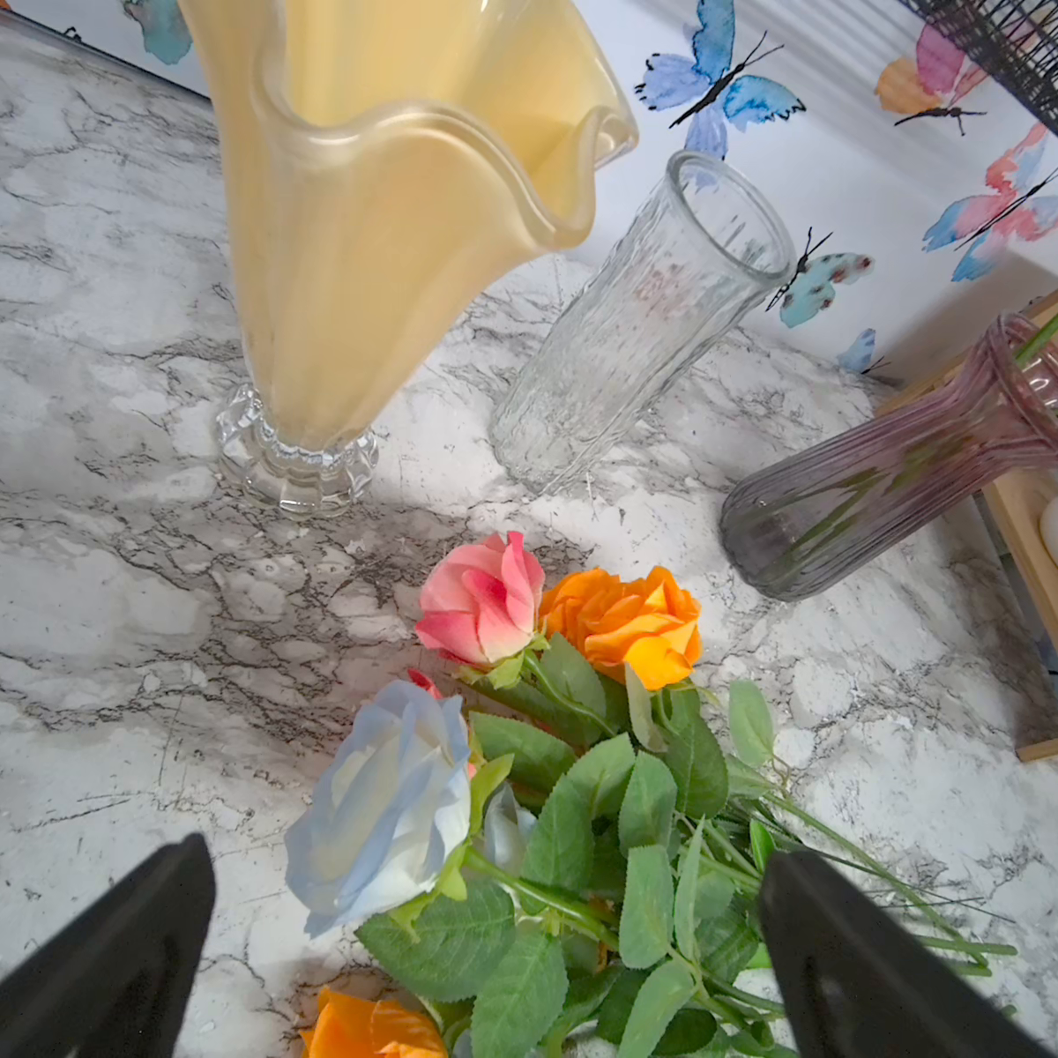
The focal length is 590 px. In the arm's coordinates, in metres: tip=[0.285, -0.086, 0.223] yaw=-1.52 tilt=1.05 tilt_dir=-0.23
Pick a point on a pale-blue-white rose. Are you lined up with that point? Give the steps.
Pale-blue-white rose: at (380, 798)
Where the gripper would land if it went straight down: (329, 886)
Gap right in the picture ≈ 0.012 m
Gap up in the picture ≈ 0.023 m
Picture right, in the arm's axes = (cos(yaw), sin(yaw)) = (cos(-1.52), sin(-1.52)) = (0.051, -0.999)
Picture up, in the arm's axes = (-sin(yaw), cos(yaw)) = (0.999, 0.051)
Move = gap right × picture right + gap up × picture up = 0.012 × (0.051, -0.999) + 0.023 × (0.999, 0.051) = (0.024, -0.011) m
Target = tip + move = (0.285, -0.086) + (0.024, -0.011) = (0.309, -0.097) m
Distance to move = √(0.024² + (-0.011)²) = 0.026 m
Lined up (within 0.02 m)? 0.026 ≥ 0.02, so no
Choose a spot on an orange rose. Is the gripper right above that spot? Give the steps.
Orange rose: at (629, 622)
Where the gripper would land if it went straight down: (329, 886)
Gap right in the picture ≈ 0.133 m
Gap up in the picture ≈ 0.105 m
Picture right, in the arm's axes = (cos(yaw), sin(yaw)) = (cos(-1.52), sin(-1.52)) = (0.051, -0.999)
Picture up, in the arm's axes = (-sin(yaw), cos(yaw)) = (0.999, 0.051)
Move = gap right × picture right + gap up × picture up = 0.133 × (0.051, -0.999) + 0.105 × (0.999, 0.051) = (0.112, -0.128) m
Target = tip + move = (0.285, -0.086) + (0.112, -0.128) = (0.397, -0.214) m
Distance to move = √(0.112² + (-0.128)²) = 0.170 m
Lined up (within 0.02 m)? 0.170 ≥ 0.02, so no
